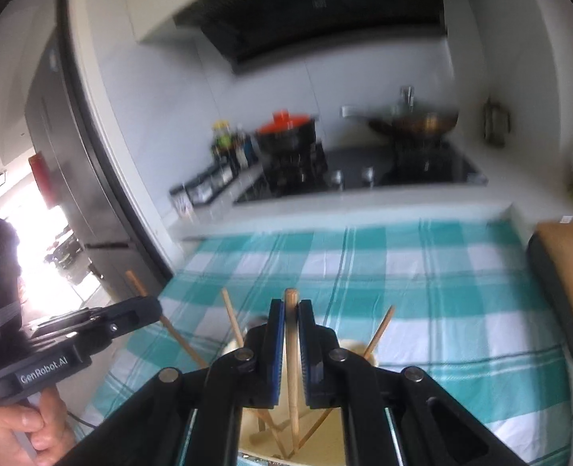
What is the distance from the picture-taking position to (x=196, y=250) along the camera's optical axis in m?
0.701

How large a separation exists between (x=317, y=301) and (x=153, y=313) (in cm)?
31.9

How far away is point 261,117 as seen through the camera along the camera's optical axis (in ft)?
3.385

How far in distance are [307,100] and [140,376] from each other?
1089 millimetres

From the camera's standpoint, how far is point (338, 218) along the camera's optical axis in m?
0.558

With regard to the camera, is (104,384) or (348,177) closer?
(104,384)

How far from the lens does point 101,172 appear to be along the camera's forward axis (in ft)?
2.129

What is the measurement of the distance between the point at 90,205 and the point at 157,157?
0.428m

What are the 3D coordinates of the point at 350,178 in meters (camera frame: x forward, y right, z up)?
(0.670, 0.182, 0.156)

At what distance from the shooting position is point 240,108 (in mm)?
1031

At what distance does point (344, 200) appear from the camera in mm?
579

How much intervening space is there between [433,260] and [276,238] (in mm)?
377

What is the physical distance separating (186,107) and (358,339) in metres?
1.022

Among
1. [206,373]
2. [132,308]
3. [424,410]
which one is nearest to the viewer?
[424,410]

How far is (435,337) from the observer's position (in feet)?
0.932

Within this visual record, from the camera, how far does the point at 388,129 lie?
1.893ft

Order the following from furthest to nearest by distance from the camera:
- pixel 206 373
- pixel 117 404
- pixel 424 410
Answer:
pixel 117 404 > pixel 206 373 > pixel 424 410

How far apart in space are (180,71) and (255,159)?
0.557 m

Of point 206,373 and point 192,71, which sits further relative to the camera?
point 192,71

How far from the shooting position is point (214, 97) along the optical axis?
3.374 ft

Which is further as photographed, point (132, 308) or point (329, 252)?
point (329, 252)

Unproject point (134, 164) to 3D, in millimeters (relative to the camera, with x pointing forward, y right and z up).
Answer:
(659, -491, 225)

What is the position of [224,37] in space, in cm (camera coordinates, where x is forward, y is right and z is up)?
(68.9, -23.8, 74.5)
